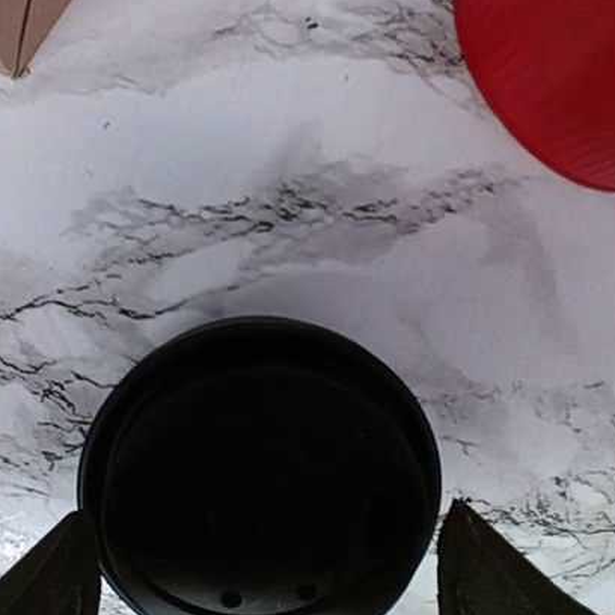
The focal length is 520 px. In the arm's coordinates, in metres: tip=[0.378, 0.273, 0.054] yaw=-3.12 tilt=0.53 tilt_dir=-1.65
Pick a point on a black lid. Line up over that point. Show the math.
Black lid: pixel (261, 474)
Spot straight below the gripper: (267, 536)
Error right in the picture: about -0.001 m
Error up in the picture: about 0.013 m
Picture right, in the arm's axes = (cos(yaw), sin(yaw)) = (cos(-3.12), sin(-3.12)) = (-1.000, -0.022)
Picture up, in the arm's axes = (-sin(yaw), cos(yaw)) = (0.022, -1.000)
Move = error right * picture right + error up * picture up = -0.001 * (-1.000, -0.022) + 0.013 * (0.022, -1.000) = (0.001, -0.013) m
New position = tip + move = (0.378, 0.273) + (0.001, -0.013) = (0.379, 0.260) m
Distance to move = sqrt(0.001^2 + (-0.013)^2) = 0.013 m
Lined up before moving (within 0.02 m)? 0.013 < 0.02, so yes
